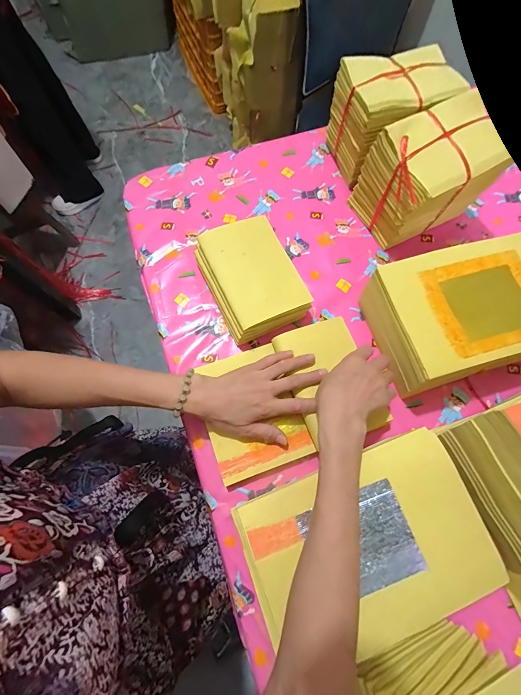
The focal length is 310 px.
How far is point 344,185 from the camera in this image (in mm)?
574

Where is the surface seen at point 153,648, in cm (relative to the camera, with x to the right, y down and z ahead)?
(-13.0, 36.5, 37.8)

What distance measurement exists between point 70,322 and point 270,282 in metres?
1.07

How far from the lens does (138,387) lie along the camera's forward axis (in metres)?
0.36

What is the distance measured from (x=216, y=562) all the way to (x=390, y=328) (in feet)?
1.53

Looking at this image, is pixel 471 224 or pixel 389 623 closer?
pixel 389 623

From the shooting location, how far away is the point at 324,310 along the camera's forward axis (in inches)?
19.54

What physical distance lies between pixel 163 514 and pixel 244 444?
0.20m

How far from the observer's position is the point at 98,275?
52.73 inches

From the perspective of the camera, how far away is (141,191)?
1.830ft

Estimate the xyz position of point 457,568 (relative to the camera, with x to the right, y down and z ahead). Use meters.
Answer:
(0.195, 0.219, 0.309)

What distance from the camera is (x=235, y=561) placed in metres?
0.38

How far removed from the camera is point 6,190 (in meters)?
0.98

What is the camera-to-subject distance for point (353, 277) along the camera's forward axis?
510mm

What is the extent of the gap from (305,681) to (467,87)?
0.71 meters

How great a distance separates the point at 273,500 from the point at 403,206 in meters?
0.42

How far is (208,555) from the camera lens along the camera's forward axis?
52.2 centimetres

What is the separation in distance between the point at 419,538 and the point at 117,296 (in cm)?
131.7

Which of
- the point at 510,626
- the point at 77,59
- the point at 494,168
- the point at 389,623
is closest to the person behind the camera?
the point at 389,623

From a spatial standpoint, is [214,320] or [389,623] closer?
[389,623]

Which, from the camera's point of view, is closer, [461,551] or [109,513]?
[461,551]

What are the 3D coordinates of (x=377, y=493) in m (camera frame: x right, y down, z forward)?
(0.126, 0.157, 0.337)

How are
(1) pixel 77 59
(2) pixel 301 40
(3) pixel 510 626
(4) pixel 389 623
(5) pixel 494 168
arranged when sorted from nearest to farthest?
(4) pixel 389 623 < (3) pixel 510 626 < (5) pixel 494 168 < (2) pixel 301 40 < (1) pixel 77 59
